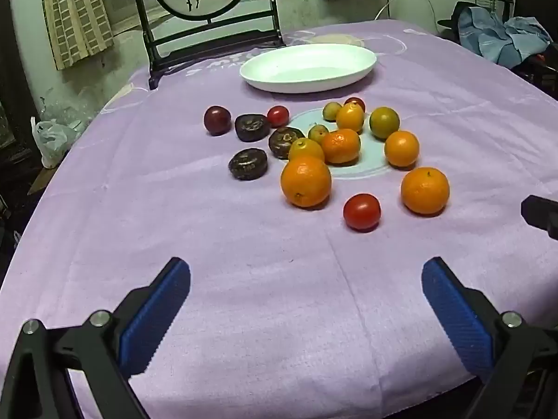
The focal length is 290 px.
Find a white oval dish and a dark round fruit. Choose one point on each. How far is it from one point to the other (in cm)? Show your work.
White oval dish: pixel (305, 68), depth ≈ 53.9 cm
Dark round fruit: pixel (249, 164), depth ≈ 28.7 cm
Gap across the image ≈ 21.2 cm
Depth gap = 53.9 − 28.7 = 25.2 cm
Distance = √(gap across the image² + depth gap²) = √(21.2² + 25.2²) = 32.9 cm
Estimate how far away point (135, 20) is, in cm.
101.1
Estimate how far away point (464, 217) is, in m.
0.22
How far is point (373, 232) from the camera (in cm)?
22.4
